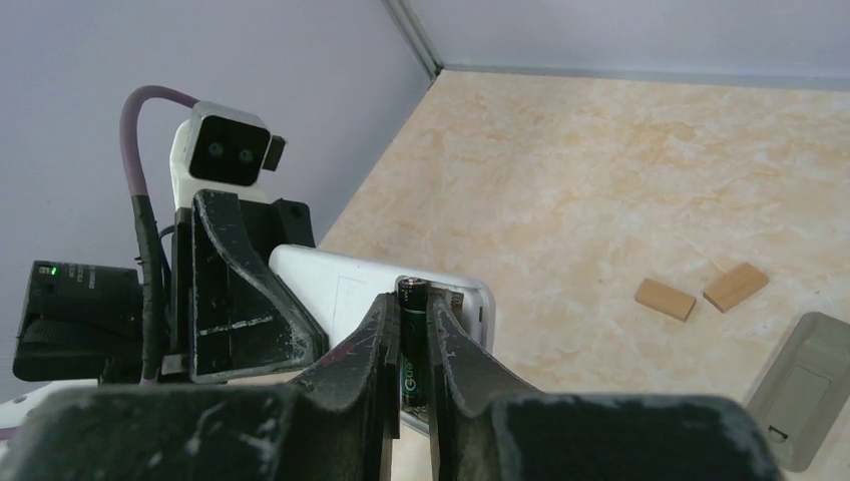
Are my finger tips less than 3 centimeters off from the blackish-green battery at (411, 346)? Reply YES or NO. YES
